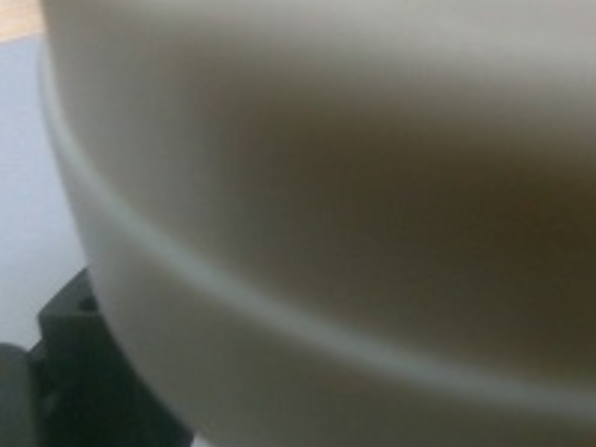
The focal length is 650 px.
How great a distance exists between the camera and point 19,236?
186 millimetres

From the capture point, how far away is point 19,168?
208 mm

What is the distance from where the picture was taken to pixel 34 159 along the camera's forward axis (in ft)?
0.69

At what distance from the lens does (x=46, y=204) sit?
0.644ft

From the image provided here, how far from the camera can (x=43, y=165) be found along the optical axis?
209 mm

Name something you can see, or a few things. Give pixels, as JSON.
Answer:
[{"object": "lid", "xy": [564, 192]}]
